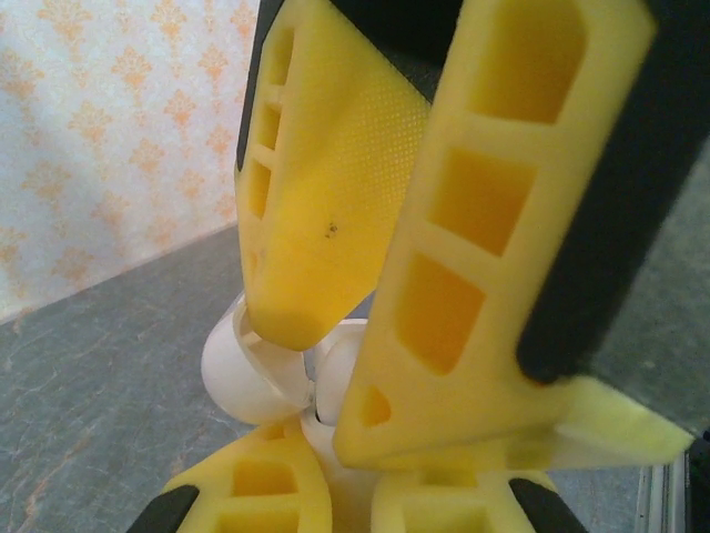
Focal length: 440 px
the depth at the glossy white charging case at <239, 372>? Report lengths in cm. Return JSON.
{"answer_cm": 7.8}
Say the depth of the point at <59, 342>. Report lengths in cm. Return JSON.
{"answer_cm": 52.8}
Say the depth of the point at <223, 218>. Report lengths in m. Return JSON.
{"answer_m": 0.829}
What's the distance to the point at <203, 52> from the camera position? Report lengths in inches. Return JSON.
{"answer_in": 26.7}
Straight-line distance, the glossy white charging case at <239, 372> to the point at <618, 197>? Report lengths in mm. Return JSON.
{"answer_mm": 66}
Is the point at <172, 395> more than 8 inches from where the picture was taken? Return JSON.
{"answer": true}
